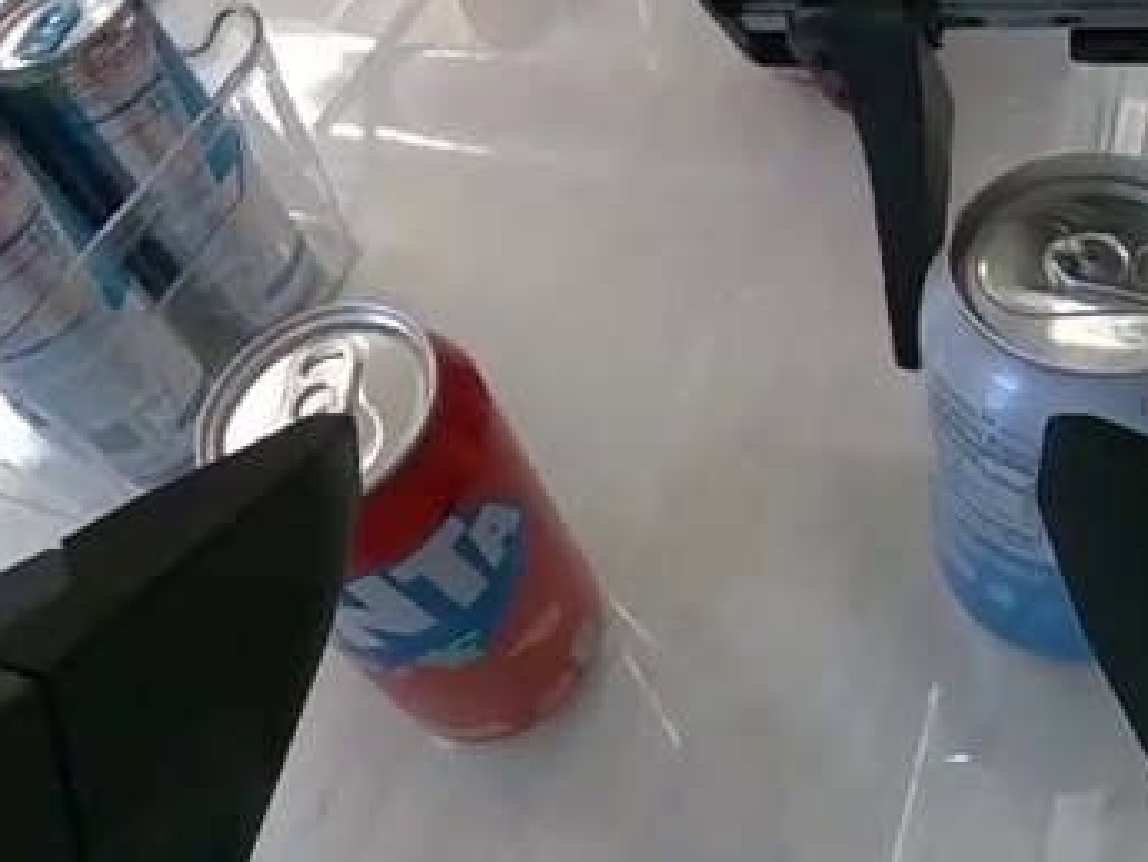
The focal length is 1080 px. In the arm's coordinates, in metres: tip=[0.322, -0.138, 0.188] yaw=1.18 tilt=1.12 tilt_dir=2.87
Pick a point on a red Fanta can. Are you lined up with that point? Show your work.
Red Fanta can: pixel (430, 540)
Spot straight below the gripper: below the picture
Gap right in the picture ≈ -0.074 m
Gap up in the picture ≈ 0.053 m
Picture right, in the arm's axes = (cos(yaw), sin(yaw)) = (cos(1.18), sin(1.18)) = (0.381, 0.925)
Picture up, in the arm's axes = (-sin(yaw), cos(yaw)) = (-0.925, 0.381)
Move = gap right · picture right + gap up · picture up = -0.074 · (0.381, 0.925) + 0.053 · (-0.925, 0.381) = (-0.077, -0.048) m
Goal = tip + move = (0.322, -0.138) + (-0.077, -0.048) = (0.245, -0.186) m
Length of the move = √((-0.077)² + (-0.048)²) = 0.091 m
Lined up (within 0.02 m)? 0.091 ≥ 0.02, so no
